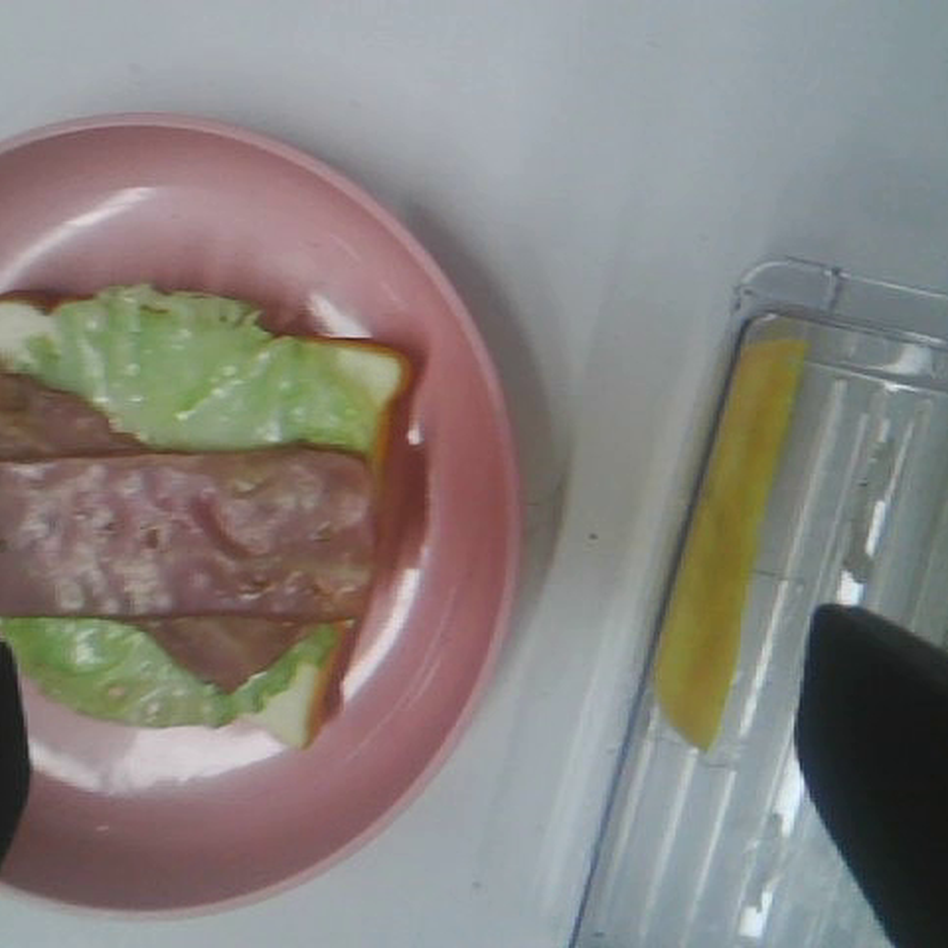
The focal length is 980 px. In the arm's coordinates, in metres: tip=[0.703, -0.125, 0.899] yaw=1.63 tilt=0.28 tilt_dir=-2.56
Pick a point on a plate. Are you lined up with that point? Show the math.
Plate: pixel (180, 818)
Going straight down, the gripper lands at: (457, 487)
Error right in the picture ≈ -0.077 m
Error up in the picture ≈ -0.096 m
Picture right, in the arm's axes = (cos(yaw), sin(yaw)) = (cos(1.63), sin(1.63)) = (-0.059, 0.998)
Picture up, in the arm's axes = (-sin(yaw), cos(yaw)) = (-0.998, -0.059)
Move = error right × picture right + error up × picture up = -0.077 × (-0.059, 0.998) + (-0.096) × (-0.998, -0.059) = (0.100, -0.071) m
Goal = tip + move = (0.703, -0.125) + (0.100, -0.071) = (0.803, -0.196) m
Length of the move = √(0.100² + (-0.071)²) = 0.123 m
Lined up (within 0.02 m)? 0.123 ≥ 0.02, so no
